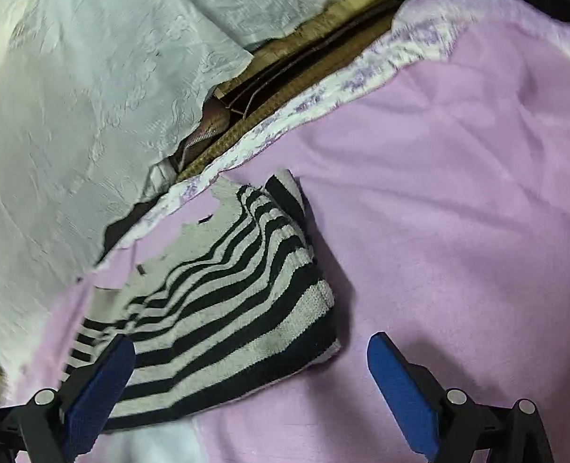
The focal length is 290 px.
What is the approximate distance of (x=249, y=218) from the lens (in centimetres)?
27.7

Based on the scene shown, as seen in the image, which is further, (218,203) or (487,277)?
(218,203)

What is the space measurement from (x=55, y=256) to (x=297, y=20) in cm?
86.5

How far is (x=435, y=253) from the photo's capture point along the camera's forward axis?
0.145m

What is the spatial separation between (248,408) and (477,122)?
0.255m

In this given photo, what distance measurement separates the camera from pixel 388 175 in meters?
0.213

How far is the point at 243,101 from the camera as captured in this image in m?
0.548

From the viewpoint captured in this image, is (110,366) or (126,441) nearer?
(110,366)

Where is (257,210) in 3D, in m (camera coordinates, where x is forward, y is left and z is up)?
(0.238, 0.022, 0.017)

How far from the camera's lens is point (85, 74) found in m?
0.442

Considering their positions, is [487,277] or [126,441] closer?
[487,277]

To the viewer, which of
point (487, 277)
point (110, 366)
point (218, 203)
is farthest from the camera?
point (218, 203)

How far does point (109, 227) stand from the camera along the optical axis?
2.165ft

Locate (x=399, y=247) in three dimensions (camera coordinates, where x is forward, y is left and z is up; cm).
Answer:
(16.4, -6.8, -0.8)

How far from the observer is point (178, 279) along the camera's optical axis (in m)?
0.279

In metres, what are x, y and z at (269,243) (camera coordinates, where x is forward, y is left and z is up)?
(0.204, 0.011, -0.008)

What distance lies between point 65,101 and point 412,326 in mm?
732

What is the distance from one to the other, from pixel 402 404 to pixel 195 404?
0.140 meters

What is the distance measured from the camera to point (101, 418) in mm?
65

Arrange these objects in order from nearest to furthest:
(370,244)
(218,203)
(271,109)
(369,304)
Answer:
(369,304), (370,244), (218,203), (271,109)

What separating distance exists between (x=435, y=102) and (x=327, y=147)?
117mm

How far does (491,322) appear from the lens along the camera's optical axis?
101 millimetres

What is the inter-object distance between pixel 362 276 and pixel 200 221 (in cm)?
24.8
